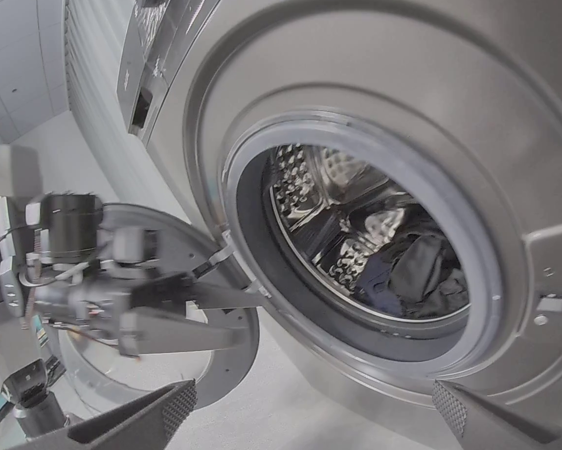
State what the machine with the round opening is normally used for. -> Washing or drying laundry.
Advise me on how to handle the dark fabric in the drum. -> Grip it firmly and pull it out slowly so that it doesn't snag on the rim.
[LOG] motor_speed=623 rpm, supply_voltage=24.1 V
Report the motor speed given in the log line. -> The logged motor speed is 623 rpm.
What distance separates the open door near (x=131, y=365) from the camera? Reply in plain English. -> The open door near (x=131, y=365) is at a depth of 45.0 centimetres.
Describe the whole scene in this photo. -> A front-loading washer or dryer stands with its round door swung open, showing dark fabric inside a shiny metal drum. A robotic arm with a gripper is near the open door, and the tips of another gripper show at the bottom edge. The surroundings are mostly white and grey.
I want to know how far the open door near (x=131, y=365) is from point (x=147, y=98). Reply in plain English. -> The direct distance between the open door near (x=131, y=365) and point (x=147, y=98) works out to 49.8 centimetres.
